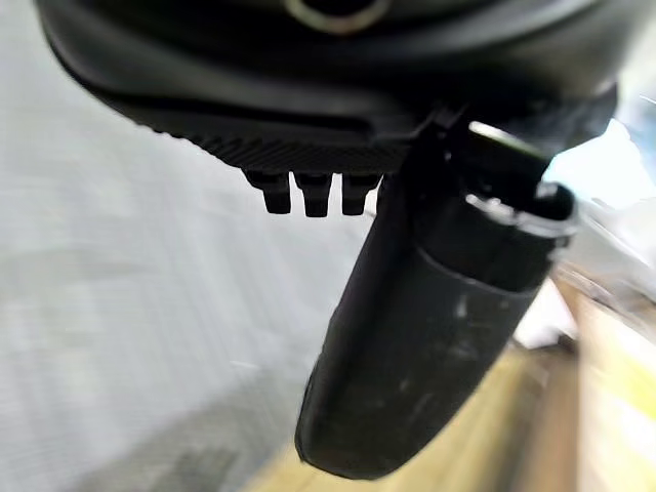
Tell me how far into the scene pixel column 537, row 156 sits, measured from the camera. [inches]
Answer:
1.9 in
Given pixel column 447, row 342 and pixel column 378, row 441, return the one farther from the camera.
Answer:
pixel column 378, row 441
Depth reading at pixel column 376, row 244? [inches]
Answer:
2.4 in
